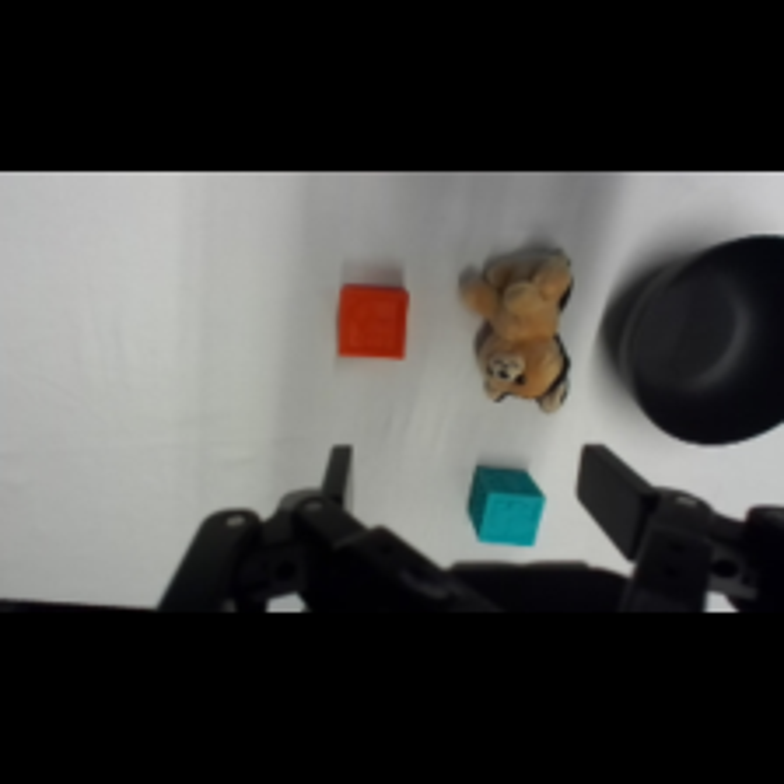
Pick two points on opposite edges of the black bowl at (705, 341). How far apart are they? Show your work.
Physical size ≈ 16.6 cm
Edges: (701, 257), (701, 442)
Size in the image = 442 - 257 = 185 px
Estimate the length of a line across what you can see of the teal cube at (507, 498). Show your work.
Physical size ≈ 7.1 cm
Edges: (502, 545), (510, 472)
Size in the image = sqrt((510 - 502)^2 + (545 - 472)^2) = 73 px
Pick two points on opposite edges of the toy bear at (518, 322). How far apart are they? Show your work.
Physical size ≈ 11.4 cm
Edges: (518, 260), (518, 397)
Size in the image = 397 - 260 = 137 px
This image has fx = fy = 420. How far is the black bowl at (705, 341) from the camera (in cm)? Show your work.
Distance = focal length * physical size / size in the image = 420 * 16.6 / 185 = 37.7 cm
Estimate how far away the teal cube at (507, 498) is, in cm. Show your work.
Distance = focal length * physical size / size in the image = 420 * 7.1 / 73 = 40.8 cm
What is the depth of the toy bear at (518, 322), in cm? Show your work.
Distance = focal length * physical size / size in the image = 420 * 11.4 / 137 = 34.9 cm
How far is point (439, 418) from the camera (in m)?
0.425
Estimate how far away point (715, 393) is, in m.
0.409
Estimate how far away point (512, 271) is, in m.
0.355
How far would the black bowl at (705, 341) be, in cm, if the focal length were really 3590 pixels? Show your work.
Distance = focal length * physical size / size in the image = 3590 * 16.6 / 185 = 322.1 cm
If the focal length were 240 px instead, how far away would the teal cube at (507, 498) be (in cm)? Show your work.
Distance = focal length * physical size / size in the image = 240 * 7.1 / 73 = 23.3 cm
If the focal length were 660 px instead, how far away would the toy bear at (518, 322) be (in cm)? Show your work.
Distance = focal length * physical size / size in the image = 660 * 11.4 / 137 = 54.9 cm
